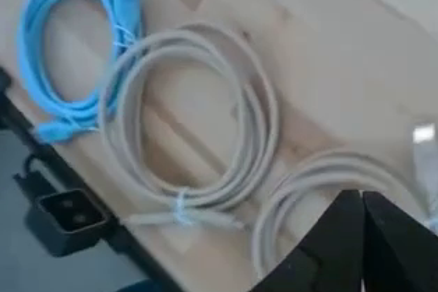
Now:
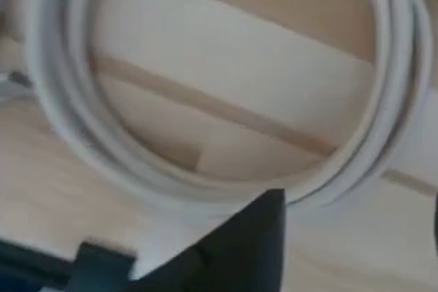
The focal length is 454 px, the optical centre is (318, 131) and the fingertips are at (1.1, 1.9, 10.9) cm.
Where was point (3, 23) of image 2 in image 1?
[250, 197]
